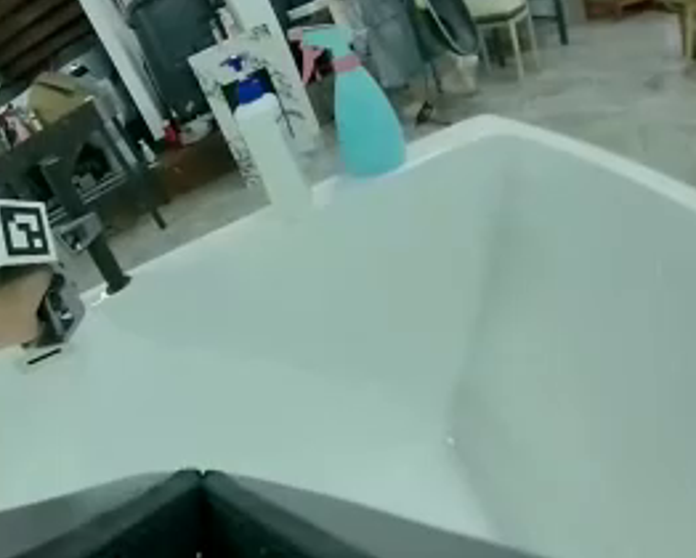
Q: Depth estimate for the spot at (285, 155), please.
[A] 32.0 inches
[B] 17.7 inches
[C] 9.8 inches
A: B
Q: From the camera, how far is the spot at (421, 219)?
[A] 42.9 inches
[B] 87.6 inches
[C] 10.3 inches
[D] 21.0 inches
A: D
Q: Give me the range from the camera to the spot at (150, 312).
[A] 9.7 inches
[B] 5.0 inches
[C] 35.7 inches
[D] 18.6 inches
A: D
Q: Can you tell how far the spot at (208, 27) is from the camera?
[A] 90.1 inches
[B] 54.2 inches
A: A
